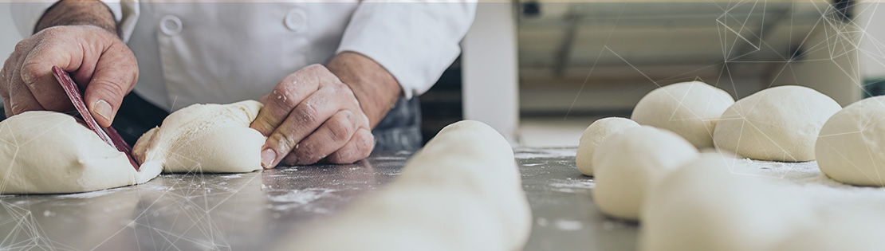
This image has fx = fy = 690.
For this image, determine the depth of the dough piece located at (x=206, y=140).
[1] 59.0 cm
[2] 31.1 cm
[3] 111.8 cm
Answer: 1
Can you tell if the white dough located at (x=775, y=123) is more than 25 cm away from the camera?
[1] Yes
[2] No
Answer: 1
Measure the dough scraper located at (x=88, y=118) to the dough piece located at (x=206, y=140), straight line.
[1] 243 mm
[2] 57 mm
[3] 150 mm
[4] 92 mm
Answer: 4
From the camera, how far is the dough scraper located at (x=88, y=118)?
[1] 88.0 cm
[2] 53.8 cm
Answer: 2
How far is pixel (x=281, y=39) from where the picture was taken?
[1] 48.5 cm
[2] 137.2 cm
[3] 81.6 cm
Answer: 3
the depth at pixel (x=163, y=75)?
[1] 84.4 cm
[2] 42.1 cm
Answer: 1
